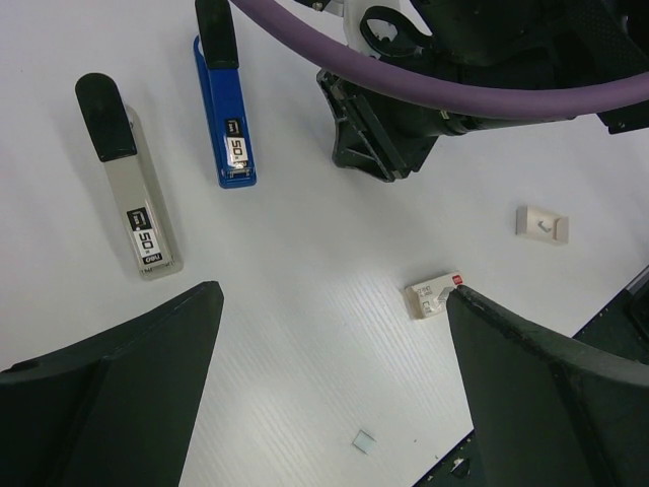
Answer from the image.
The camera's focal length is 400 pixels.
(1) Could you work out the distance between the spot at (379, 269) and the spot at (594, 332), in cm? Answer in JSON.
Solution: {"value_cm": 24}
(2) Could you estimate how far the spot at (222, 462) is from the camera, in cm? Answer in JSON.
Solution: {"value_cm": 30}
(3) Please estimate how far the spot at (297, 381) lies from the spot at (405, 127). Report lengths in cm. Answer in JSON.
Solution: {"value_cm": 21}
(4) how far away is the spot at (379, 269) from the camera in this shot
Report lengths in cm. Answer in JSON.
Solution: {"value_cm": 36}
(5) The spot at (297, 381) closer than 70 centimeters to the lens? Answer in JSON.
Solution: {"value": true}
